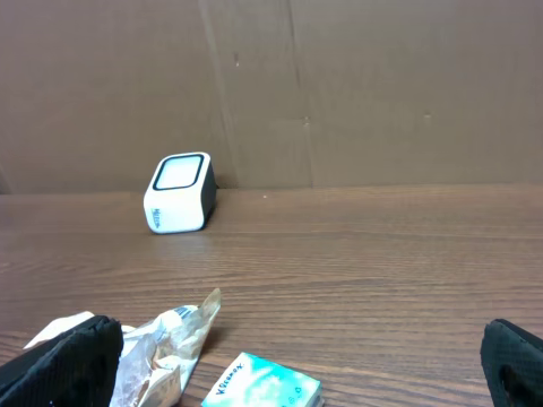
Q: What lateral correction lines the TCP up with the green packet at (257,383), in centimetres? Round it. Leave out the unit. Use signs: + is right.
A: -4
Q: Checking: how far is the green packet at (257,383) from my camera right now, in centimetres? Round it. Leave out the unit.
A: 26
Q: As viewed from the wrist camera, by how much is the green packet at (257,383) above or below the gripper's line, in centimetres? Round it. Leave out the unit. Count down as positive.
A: 16
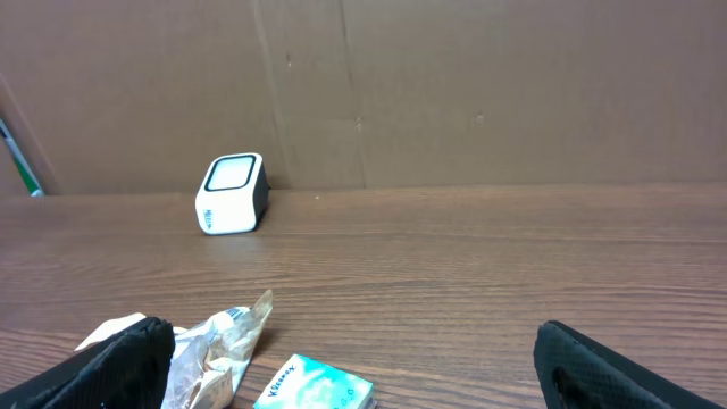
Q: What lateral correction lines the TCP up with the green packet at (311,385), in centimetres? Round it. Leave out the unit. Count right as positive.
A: -4
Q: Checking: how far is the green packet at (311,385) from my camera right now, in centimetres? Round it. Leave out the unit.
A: 26
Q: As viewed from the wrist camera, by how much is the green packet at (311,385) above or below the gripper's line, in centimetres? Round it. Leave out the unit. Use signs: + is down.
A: 16
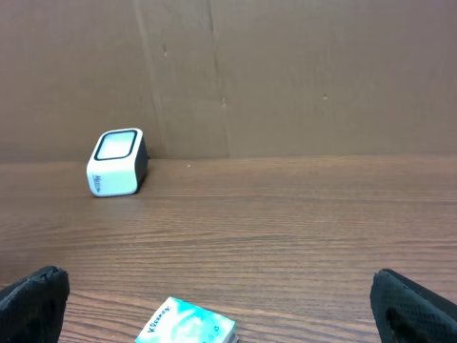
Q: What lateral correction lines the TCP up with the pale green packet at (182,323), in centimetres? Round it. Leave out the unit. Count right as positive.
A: -4
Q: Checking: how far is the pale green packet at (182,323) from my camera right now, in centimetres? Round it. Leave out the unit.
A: 26
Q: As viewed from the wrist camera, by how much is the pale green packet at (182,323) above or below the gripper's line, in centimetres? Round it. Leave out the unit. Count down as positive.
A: 16
